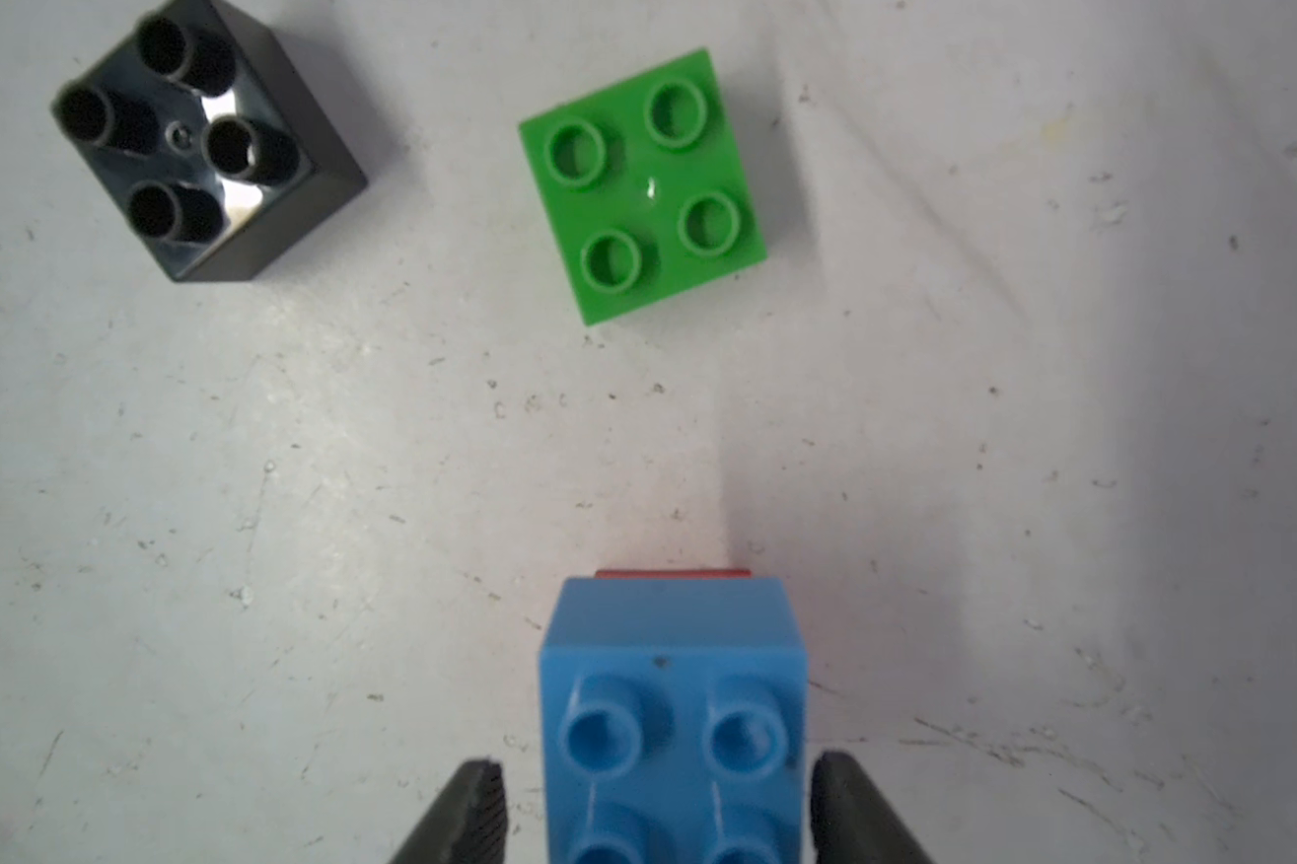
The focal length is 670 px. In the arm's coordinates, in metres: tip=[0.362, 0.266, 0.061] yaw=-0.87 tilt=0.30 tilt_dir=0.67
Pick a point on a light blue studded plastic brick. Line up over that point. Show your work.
Light blue studded plastic brick: pixel (671, 648)
Spot straight below the gripper: (653, 796)
Error right in the image ≈ 0.003 m
Error up in the image ≈ 0.025 m
Image right, in the arm's axes = (cos(yaw), sin(yaw)) = (cos(-0.87), sin(-0.87)) = (0.645, -0.764)
Image up, in the arm's axes = (-sin(yaw), cos(yaw)) = (0.764, 0.645)
Move = error right · image right + error up · image up = 0.003 · (0.645, -0.764) + 0.025 · (0.764, 0.645) = (0.021, 0.014) m
Goal = tip + move = (0.362, 0.266) + (0.021, 0.014) = (0.383, 0.280) m
Distance to move = √(0.021² + 0.014²) = 0.025 m
Lined up before moving (within 0.02 m)? 0.025 ≥ 0.02, so no
